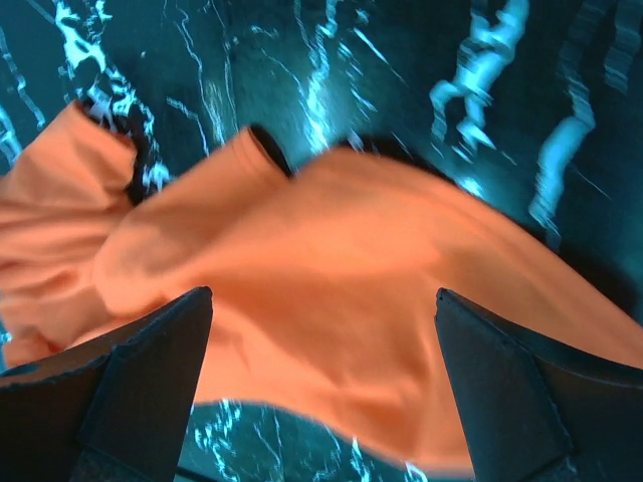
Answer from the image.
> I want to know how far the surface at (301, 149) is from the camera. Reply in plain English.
From where the picture was taken, the surface at (301, 149) is about 21.3 centimeters away.
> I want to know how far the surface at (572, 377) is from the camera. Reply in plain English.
From where the picture was taken, the surface at (572, 377) is about 6.7 centimeters away.
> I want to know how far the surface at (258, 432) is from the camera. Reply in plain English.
From where the picture was taken, the surface at (258, 432) is about 38.6 centimeters away.
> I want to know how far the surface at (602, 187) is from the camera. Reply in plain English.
From where the picture was taken, the surface at (602, 187) is about 17.4 centimeters away.
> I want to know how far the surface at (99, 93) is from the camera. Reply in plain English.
From where the picture was taken, the surface at (99, 93) is about 23.8 centimeters away.
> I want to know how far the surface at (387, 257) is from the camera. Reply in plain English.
From where the picture was taken, the surface at (387, 257) is about 21.5 centimeters away.
